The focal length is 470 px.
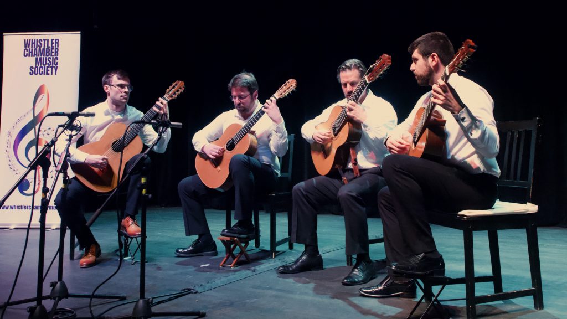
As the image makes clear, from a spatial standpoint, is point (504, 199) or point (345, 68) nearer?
point (345, 68)

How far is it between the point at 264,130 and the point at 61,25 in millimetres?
3934

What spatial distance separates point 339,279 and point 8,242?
9.10 ft

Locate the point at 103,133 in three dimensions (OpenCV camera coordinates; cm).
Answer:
(-130, -19, 338)

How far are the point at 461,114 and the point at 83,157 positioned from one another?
240 cm

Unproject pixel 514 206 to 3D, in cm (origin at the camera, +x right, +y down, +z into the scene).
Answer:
(105, 21, 212)

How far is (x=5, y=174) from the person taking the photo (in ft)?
14.7

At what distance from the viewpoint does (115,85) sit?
345 cm

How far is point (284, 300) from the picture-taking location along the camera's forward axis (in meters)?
2.23

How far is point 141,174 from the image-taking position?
200cm

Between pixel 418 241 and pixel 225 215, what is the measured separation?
3981 millimetres

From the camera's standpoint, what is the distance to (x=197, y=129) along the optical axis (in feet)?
20.6

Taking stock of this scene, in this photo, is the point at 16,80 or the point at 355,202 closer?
the point at 355,202

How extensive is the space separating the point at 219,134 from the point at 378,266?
1572mm

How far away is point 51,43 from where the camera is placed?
181 inches

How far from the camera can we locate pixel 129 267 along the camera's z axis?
9.73 feet

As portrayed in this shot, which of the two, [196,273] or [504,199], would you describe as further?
[504,199]

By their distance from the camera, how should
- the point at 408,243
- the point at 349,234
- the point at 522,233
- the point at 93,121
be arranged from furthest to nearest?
1. the point at 522,233
2. the point at 93,121
3. the point at 349,234
4. the point at 408,243

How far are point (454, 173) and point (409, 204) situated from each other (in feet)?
0.78

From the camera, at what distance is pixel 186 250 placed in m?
3.29

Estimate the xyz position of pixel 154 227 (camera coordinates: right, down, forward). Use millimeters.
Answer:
(-1287, 678, 4688)

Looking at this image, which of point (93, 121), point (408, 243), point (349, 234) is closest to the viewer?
point (408, 243)

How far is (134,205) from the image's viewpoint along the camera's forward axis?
3.25 metres
